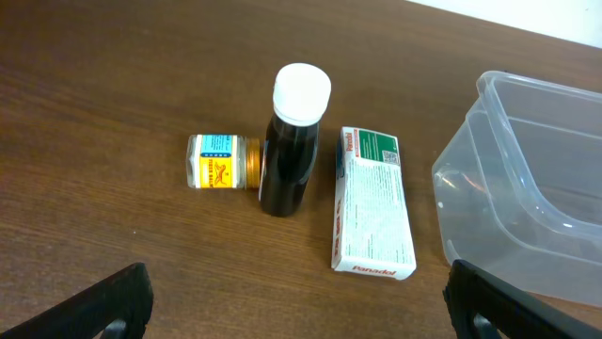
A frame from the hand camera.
If the aim is to nudge the small yellow-labelled jar at (222,154) so it ends up further from the green label at (379,150), should the gripper contact the small yellow-labelled jar at (222,154) on its left or right side from the camera's perspective?
Answer: Right
Suppose a cable pulls the white cap at (302,88) and the green label at (379,150) toward the lens at the same speed. Does the green label at (379,150) arrive first?
Answer: No
If the green label at (379,150) were moved to the other side of the small yellow-labelled jar at (222,154), which way would it travel in the picture, right or left?
Answer: Left
